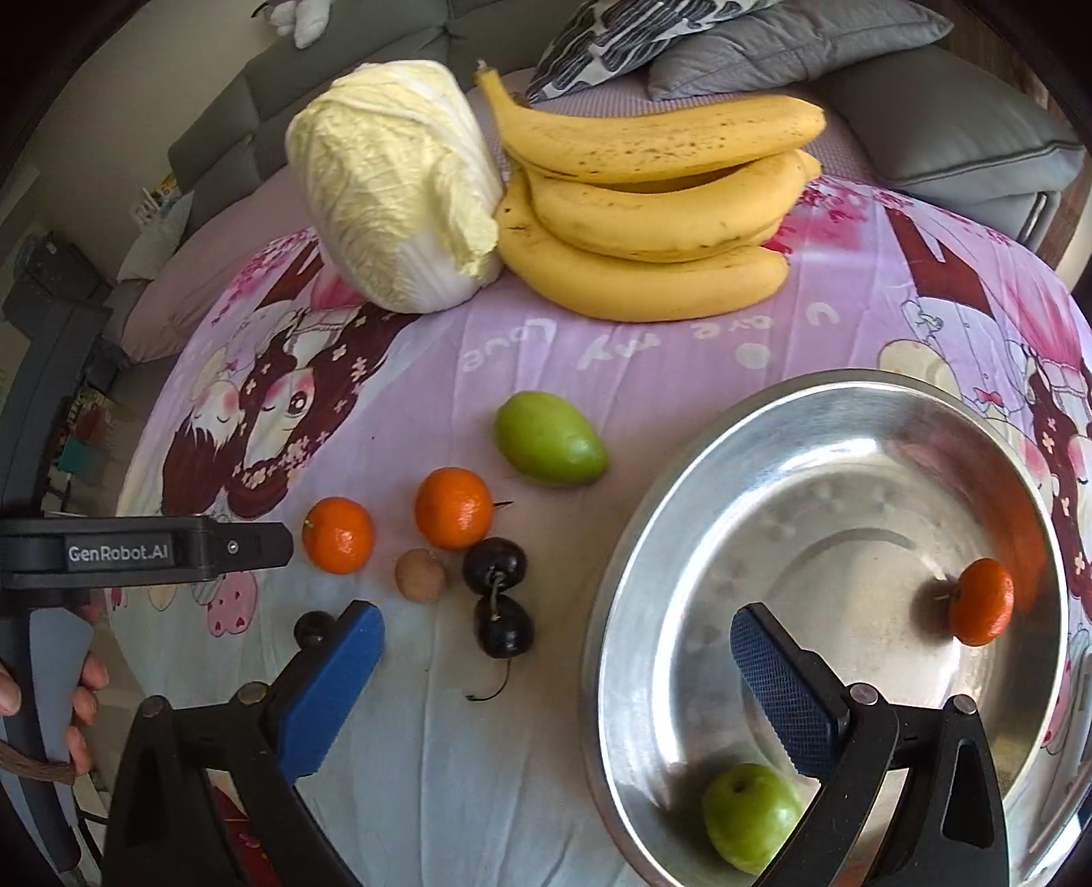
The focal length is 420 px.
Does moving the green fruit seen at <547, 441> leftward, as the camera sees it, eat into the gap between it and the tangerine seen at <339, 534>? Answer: yes
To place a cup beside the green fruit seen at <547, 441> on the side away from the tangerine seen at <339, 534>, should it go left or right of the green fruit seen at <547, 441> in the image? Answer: right
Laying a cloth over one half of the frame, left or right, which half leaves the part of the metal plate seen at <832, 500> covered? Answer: right
